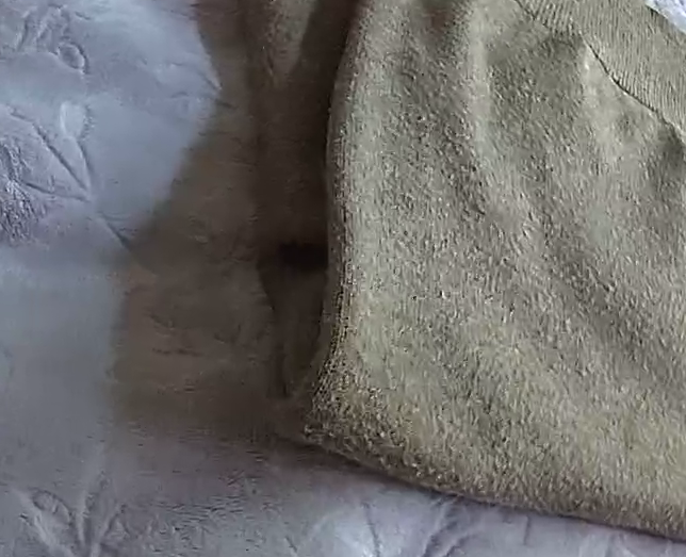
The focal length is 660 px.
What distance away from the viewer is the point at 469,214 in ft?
0.68

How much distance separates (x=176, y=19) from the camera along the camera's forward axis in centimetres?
21.4

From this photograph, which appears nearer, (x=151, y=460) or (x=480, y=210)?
(x=151, y=460)

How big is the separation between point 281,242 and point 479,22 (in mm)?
132

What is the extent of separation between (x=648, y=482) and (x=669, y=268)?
9.2cm

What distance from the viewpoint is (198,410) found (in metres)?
0.16

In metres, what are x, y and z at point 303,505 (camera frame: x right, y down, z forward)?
(-0.010, 0.059, 0.164)

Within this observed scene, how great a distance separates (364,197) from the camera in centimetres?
18.8

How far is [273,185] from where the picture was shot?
201mm

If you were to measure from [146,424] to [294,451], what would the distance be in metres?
0.04

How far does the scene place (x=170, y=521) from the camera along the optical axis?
14.8 cm

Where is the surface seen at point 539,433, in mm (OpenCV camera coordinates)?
(60, 44, 187)

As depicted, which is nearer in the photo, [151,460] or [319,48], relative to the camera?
[151,460]

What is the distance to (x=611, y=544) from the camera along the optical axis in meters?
0.20

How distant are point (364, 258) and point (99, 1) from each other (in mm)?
132

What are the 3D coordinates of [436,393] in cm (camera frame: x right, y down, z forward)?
(2.6, 3.0, 17.4)

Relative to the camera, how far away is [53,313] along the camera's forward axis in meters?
0.16

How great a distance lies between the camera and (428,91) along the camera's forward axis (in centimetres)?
22.1

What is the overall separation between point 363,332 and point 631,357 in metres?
0.12

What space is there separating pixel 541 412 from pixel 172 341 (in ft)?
0.36
